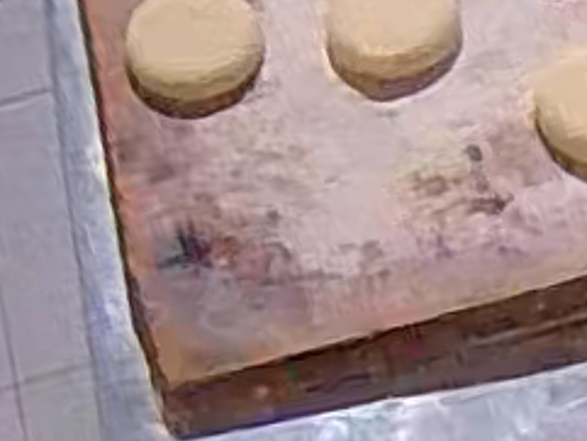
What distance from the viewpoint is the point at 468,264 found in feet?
1.875

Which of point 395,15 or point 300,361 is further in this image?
point 395,15

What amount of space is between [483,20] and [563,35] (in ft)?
0.123

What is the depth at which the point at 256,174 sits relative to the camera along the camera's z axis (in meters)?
0.605

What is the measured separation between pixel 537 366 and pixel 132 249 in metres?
0.174

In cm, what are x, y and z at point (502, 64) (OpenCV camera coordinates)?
(9.3, -7.0, 61.8)

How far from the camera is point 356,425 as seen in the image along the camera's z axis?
0.564 metres

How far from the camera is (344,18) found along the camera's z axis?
2.083 ft

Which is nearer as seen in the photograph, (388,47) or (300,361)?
(300,361)

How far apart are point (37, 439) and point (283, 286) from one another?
0.113m

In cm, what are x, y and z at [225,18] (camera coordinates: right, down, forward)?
(-3.1, -9.2, 63.8)

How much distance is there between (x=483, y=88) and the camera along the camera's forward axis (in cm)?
61.2

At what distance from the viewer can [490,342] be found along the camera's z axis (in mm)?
569

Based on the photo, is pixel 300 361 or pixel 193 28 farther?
pixel 193 28

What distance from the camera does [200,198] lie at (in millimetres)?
603

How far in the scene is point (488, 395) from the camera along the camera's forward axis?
0.566 metres

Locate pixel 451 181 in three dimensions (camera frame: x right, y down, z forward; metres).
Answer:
(0.067, -0.016, 0.592)

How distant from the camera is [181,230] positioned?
1.953 ft

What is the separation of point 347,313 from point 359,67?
12.2 cm

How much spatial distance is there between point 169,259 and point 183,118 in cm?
6.9

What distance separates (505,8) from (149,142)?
0.170 meters
